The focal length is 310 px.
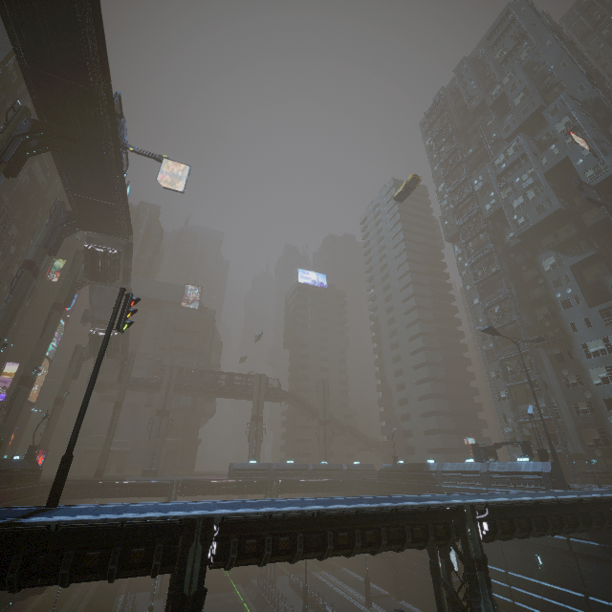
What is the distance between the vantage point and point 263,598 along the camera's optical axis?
3622 centimetres

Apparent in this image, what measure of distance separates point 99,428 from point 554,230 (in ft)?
279

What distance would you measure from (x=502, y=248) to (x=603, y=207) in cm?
1259

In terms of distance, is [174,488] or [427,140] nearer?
[174,488]

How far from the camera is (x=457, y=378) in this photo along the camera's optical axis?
60.0 m

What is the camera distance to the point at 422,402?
188 feet

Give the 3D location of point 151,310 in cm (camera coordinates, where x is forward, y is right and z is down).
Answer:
(7619, -3845, 107)

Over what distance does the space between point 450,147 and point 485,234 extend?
69.8 feet

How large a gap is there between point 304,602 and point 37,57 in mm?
51966

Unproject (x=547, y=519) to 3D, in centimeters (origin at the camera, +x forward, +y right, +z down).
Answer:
(1738, 1371, 1214)

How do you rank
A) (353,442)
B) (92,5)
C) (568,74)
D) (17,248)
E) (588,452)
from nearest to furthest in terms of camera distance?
(92,5) < (588,452) < (17,248) < (568,74) < (353,442)

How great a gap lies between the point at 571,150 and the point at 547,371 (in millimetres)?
27357

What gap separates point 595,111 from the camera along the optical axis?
3878cm

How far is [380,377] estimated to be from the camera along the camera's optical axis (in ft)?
233

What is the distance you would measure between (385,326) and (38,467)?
62822 millimetres

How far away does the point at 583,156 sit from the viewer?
36.3 metres

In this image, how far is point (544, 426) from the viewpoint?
2778 centimetres

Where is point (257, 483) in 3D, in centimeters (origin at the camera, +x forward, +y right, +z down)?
(4356, -687, 2525)

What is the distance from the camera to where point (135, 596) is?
33.3m

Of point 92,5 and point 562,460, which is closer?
point 92,5

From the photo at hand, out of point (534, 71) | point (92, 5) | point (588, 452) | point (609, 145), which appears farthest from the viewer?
point (534, 71)

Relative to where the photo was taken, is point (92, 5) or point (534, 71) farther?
point (534, 71)

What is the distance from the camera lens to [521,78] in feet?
158
